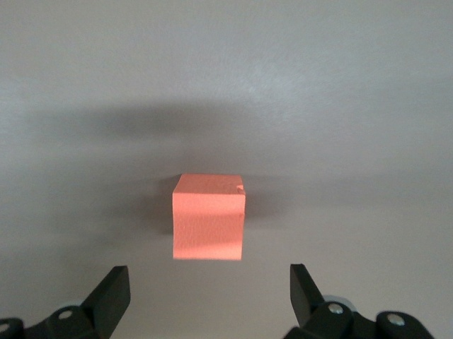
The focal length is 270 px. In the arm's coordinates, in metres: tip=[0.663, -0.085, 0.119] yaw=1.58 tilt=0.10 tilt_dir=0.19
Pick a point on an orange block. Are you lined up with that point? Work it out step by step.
Orange block: at (210, 219)
Spot straight below the gripper: (213, 224)
Gap right in the picture ≈ -0.002 m
Gap up in the picture ≈ 0.004 m
Picture right, in the arm's axes = (cos(yaw), sin(yaw)) = (cos(1.58), sin(1.58)) = (-0.009, 1.000)
Picture up, in the arm's axes = (-sin(yaw), cos(yaw)) = (-1.000, -0.009)
Move = gap right × picture right + gap up × picture up = -0.002 × (-0.009, 1.000) + 0.004 × (-1.000, -0.009) = (-0.004, -0.002) m
Target = tip + move = (0.663, -0.085) + (-0.004, -0.002) = (0.659, -0.087) m
Length of the move = √((-0.004)² + (-0.002)²) = 0.004 m
Lined up (within 0.02 m)? 0.004 < 0.02, so yes
